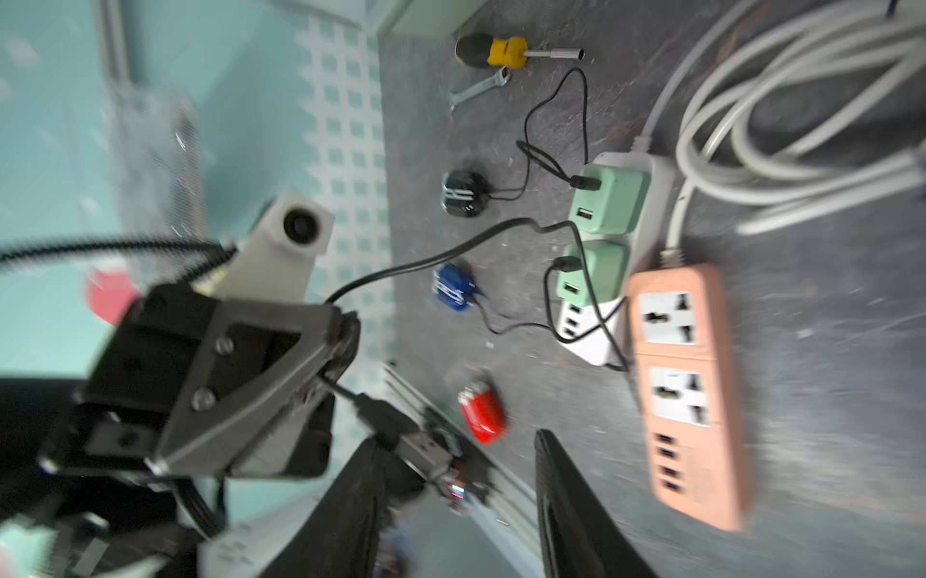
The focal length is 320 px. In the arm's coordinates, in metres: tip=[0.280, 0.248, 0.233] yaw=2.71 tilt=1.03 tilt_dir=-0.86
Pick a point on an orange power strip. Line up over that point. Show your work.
Orange power strip: at (680, 323)
Spot straight below the gripper: (726, 345)
Error right in the image ≈ -0.022 m
Error up in the image ≈ 0.011 m
Image right, in the arm's axes = (cos(yaw), sin(yaw)) = (cos(2.71), sin(2.71)) = (-0.908, 0.418)
Image up, in the arm's axes = (-sin(yaw), cos(yaw)) = (-0.418, -0.908)
Move = error right × image right + error up × image up = -0.022 × (-0.908, 0.418) + 0.011 × (-0.418, -0.908) = (0.015, -0.019) m
New position = tip + move = (0.280, 0.248) + (0.015, -0.019) = (0.295, 0.229) m
Length of the move = √(0.015² + (-0.019)²) = 0.024 m
Already lined up (within 0.02 m)? 0.024 ≥ 0.02, so no
